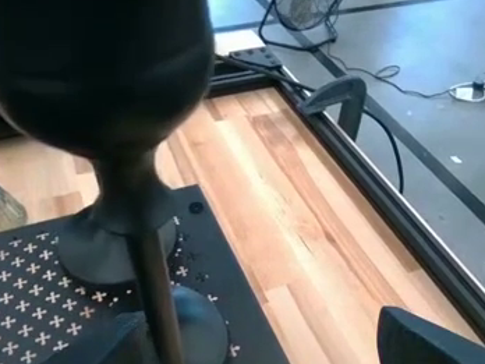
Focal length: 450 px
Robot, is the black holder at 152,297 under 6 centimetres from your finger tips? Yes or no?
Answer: Yes
